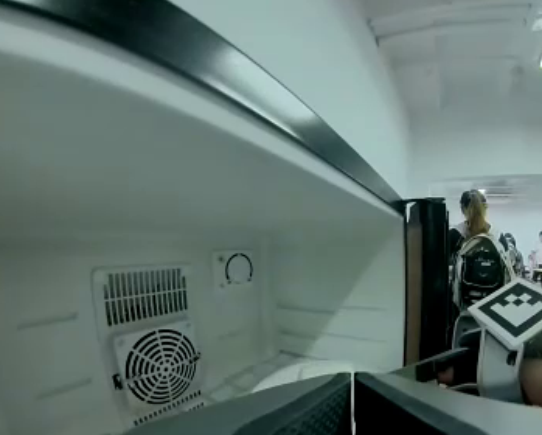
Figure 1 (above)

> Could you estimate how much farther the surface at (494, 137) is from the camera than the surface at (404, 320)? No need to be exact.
approximately 1.75 meters
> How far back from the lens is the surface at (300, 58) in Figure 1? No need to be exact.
approximately 0.67 meters
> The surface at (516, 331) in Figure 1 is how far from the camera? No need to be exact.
approximately 0.09 meters
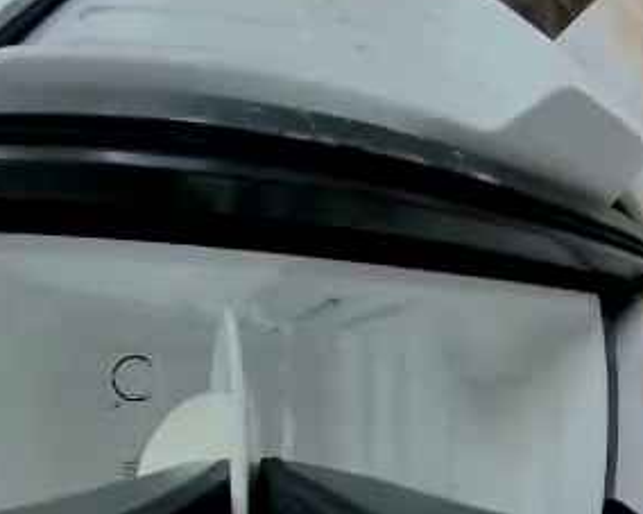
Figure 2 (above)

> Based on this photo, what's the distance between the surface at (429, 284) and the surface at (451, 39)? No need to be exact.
approximately 0.28 meters
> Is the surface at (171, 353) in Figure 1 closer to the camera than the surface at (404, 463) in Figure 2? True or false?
true
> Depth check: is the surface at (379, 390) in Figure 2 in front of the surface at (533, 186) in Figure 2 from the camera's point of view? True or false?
false
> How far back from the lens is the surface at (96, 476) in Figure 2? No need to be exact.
approximately 0.23 meters
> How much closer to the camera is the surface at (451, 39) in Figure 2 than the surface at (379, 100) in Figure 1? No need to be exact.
1.11 meters
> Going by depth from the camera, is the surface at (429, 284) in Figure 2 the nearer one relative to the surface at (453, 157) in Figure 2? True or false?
false
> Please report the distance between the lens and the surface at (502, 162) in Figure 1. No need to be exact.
approximately 1.91 meters
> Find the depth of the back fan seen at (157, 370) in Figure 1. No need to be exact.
approximately 0.21 meters
